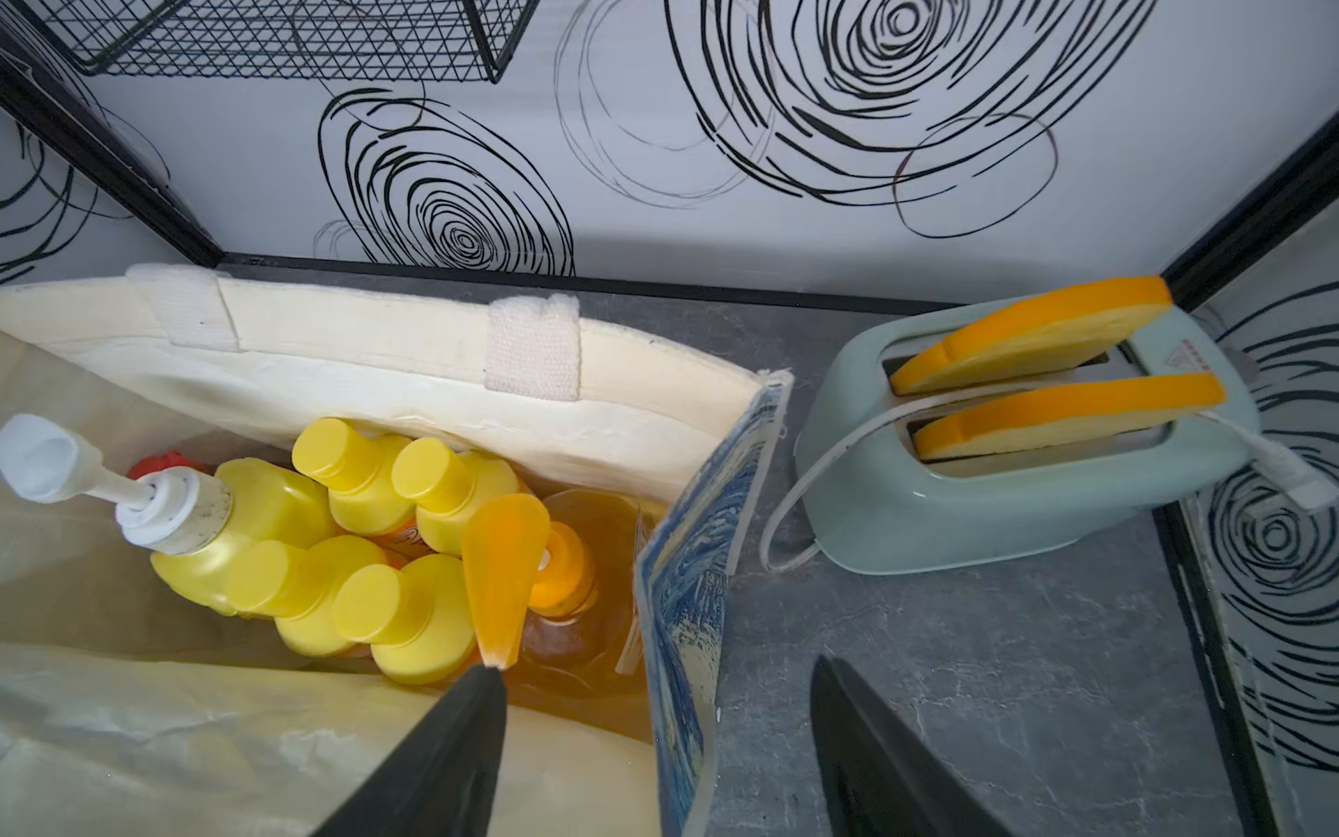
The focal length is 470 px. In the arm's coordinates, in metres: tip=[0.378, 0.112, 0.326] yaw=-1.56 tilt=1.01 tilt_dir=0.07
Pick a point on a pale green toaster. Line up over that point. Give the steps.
Pale green toaster: pixel (899, 513)
Going straight down, the gripper lands at: (699, 710)
Offset right in the image ~ 0.125 m
Offset up in the image ~ 0.091 m
Image right, in the arm's axes = (cos(yaw), sin(yaw)) = (cos(-1.56), sin(-1.56)) = (0.011, -1.000)
Image up, in the arm's axes = (-sin(yaw), cos(yaw)) = (1.000, 0.011)
Move = offset right * image right + offset up * image up = 0.125 * (0.011, -1.000) + 0.091 * (1.000, 0.011) = (0.092, -0.124) m
Goal = tip + move = (0.378, 0.112) + (0.092, -0.124) = (0.470, -0.012) m
Length of the move = sqrt(0.092**2 + (-0.124)**2) = 0.154 m
Lined up before moving (within 0.02 m)? 0.154 >= 0.02, so no
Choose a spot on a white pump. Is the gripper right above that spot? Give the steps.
White pump: pixel (174, 507)
Going straight down, the gripper lands at: (699, 710)
Offset right in the image ~ -0.225 m
Offset up in the image ~ 0.068 m
Image right, in the arm's axes = (cos(yaw), sin(yaw)) = (cos(-1.56), sin(-1.56)) = (0.011, -1.000)
Image up, in the arm's axes = (-sin(yaw), cos(yaw)) = (1.000, 0.011)
Move = offset right * image right + offset up * image up = -0.225 * (0.011, -1.000) + 0.068 * (1.000, 0.011) = (0.066, 0.226) m
Goal = tip + move = (0.378, 0.112) + (0.066, 0.226) = (0.444, 0.338) m
Length of the move = sqrt(0.066**2 + 0.226**2) = 0.235 m
Lined up (within 0.02 m)? 0.235 >= 0.02, so no
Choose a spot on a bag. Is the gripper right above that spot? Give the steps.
Bag: pixel (169, 722)
Going straight down, the gripper lands at: (699, 710)
Offset right in the image ~ -0.198 m
Offset up in the image ~ -0.009 m
Image right, in the arm's axes = (cos(yaw), sin(yaw)) = (cos(-1.56), sin(-1.56)) = (0.011, -1.000)
Image up, in the arm's axes = (-sin(yaw), cos(yaw)) = (1.000, 0.011)
Move = offset right * image right + offset up * image up = -0.198 * (0.011, -1.000) + (-0.009) * (1.000, 0.011) = (-0.011, 0.198) m
Goal = tip + move = (0.378, 0.112) + (-0.011, 0.198) = (0.367, 0.310) m
Length of the move = sqrt((-0.011)**2 + 0.198**2) = 0.198 m
Lined up (within 0.02 m)? 0.198 >= 0.02, so no
